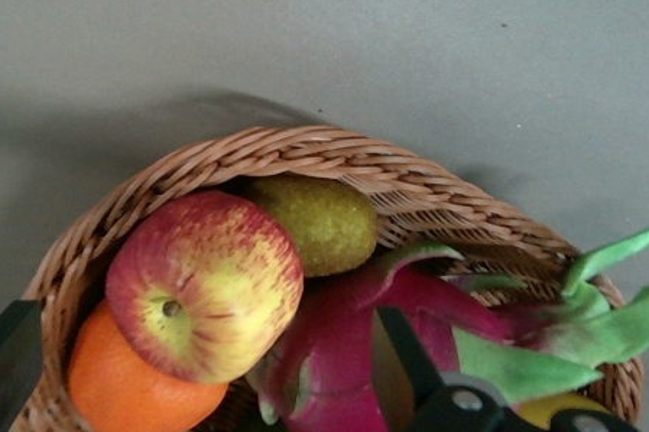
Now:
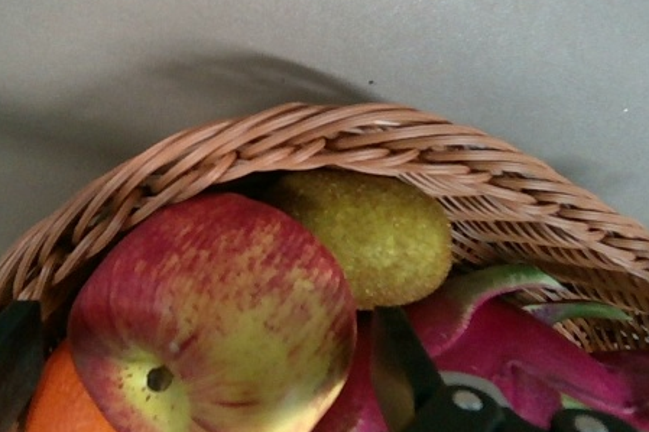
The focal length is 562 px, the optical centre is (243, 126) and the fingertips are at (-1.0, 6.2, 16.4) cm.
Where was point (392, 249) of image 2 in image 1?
[330, 228]
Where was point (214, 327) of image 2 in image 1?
[205, 268]
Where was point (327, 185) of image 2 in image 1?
[284, 185]
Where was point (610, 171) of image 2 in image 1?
[512, 174]
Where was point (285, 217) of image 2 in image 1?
[251, 204]
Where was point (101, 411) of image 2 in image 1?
[130, 342]
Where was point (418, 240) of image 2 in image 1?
[349, 222]
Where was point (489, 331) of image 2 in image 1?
[405, 287]
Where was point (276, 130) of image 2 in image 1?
[244, 146]
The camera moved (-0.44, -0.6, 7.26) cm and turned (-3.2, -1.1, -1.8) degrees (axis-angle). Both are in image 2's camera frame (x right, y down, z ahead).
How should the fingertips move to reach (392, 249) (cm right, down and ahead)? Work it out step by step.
Match in image 1: (330, 228)
Lens distortion: small
Without the rotation = (330, 228) rotated by (3.2, 1.1, 1.8) degrees = (338, 199)
Disparity in x = 338 - 392 = -54 px
Pixels from centre = 338 - 243 = 95 px
Depth = (focal length * move right - pixels from centre * move ahead) / disparity = (562 * (-0.44) - 95 * 7.26) / (-54) = (-247.28 - 689.7) / (-54) = -936.98 / (-54) = 17.4 cm
Right of the camera = (x - centre x) * depth / focal length = (392 - 243) * 17.4 / 562 = 4.6 cm
Down from the camera = (y - centre y) * depth / focal length = (249 - 126) * 17.4 / 562 = 3.8 cm
From the fingertips = (right, down, depth) - fingertips = (4.6, 3.8, 17.4) - (-1.0, 6.2, 16.4) = (5.6, -2.4, 1.0) cm
Would the fingertips close on that exact spot? no
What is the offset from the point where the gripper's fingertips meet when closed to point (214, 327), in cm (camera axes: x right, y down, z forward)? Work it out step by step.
Match in image 1: (205, 268)
Lens distortion: small
Without the rotation = (205, 268) rotated by (3.2, 1.1, 1.8) degrees = (212, 234)
Disparity in y = 234 - 327 = -93 px
Pixels from centre = 234 - 126 = 108 px
Depth = (focal length * move down - pixels from centre * move ahead) / disparity = (562 * (-0.6) - 108 * 7.26) / (-93) = (-337.2 - 784.08) / (-93) = -1121.28 / (-93) = 12.1 cm
Right of the camera = (x - centre x) * depth / focal length = (214 - 243) * 12.1 / 562 = -0.6 cm
Down from the camera = (y - centre y) * depth / focal length = (327 - 126) * 12.1 / 562 = 4.3 cm
From the fingertips = (right, down, depth) - fingertips = (-0.6, 4.3, 12.1) - (-1.0, 6.2, 16.4) = (0.4, -1.9, -4.3) cm
Would the fingertips close on that exact spot? no
